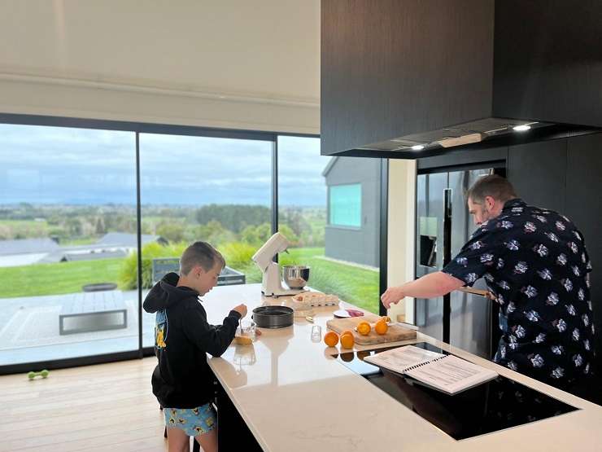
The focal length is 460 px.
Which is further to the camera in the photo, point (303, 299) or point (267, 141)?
point (267, 141)

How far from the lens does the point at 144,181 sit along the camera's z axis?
4.41 meters

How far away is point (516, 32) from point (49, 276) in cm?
421

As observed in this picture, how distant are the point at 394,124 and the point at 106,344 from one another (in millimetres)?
3872

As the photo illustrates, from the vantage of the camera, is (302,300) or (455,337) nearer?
(302,300)

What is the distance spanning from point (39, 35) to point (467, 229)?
3303mm

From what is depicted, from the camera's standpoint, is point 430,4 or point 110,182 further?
point 110,182

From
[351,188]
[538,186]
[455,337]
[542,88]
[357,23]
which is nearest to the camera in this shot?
[542,88]

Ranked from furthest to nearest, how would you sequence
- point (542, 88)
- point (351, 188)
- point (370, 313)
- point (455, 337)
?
point (351, 188)
point (455, 337)
point (370, 313)
point (542, 88)

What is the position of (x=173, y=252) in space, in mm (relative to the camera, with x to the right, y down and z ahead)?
(-1247, 255, 4543)

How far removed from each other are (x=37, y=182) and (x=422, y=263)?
347cm

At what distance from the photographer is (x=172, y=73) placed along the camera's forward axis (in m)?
3.81

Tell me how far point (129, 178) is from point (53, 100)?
0.89 metres

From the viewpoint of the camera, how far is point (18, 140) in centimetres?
400

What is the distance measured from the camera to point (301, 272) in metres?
3.01

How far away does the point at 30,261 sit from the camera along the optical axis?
410 cm

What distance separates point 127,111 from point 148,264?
1.43m

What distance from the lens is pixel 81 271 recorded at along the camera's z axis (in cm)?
429

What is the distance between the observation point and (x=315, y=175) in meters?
5.17

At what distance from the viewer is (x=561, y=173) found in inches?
108

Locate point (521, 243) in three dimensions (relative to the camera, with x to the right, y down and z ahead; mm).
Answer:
(817, 66, 1716)

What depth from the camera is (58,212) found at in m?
4.20

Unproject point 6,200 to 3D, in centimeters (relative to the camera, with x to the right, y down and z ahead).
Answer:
(-254, -22, 399)
